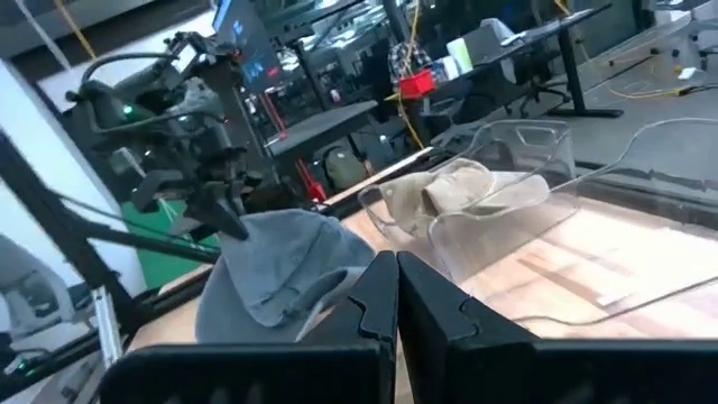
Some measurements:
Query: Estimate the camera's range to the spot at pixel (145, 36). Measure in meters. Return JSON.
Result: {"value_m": 3.144}
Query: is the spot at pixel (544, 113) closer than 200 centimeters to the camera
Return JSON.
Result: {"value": false}
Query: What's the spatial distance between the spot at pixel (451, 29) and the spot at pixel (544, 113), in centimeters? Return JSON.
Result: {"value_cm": 132.3}
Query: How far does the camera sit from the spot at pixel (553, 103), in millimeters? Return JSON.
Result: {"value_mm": 3401}
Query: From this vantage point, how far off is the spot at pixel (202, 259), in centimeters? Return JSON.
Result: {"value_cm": 72.6}
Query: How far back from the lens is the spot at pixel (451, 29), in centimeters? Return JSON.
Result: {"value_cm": 378.3}
